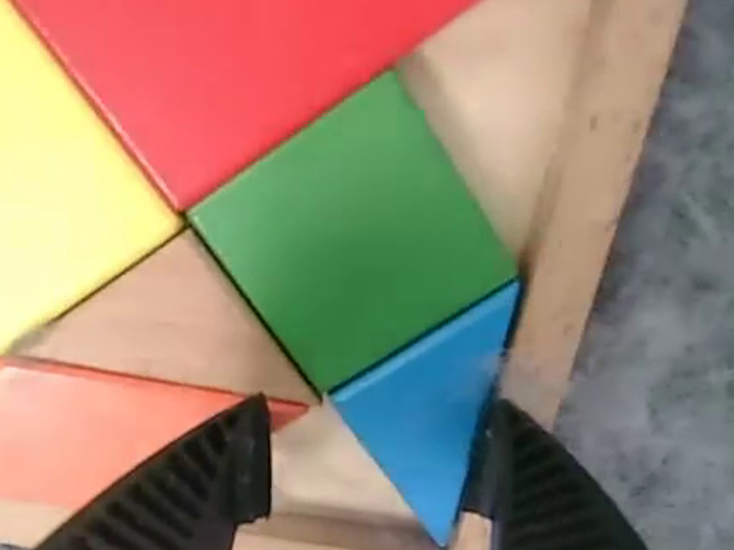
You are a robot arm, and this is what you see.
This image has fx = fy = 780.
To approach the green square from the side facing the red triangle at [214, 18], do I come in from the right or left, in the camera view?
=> left
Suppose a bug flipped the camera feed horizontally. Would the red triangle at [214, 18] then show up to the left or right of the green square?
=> right
